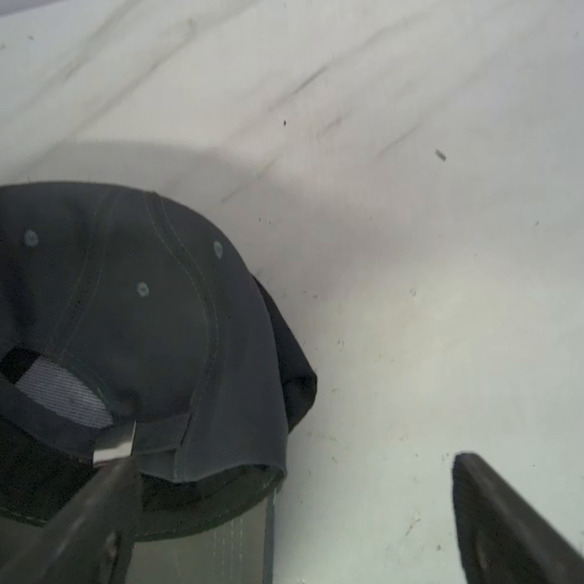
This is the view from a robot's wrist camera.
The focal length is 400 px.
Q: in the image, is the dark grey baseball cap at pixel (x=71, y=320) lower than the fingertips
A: no
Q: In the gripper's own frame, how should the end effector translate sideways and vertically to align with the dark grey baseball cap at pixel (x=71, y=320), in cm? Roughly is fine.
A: left: 12, down: 5
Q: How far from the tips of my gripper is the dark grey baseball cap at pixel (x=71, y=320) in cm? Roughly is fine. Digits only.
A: 18
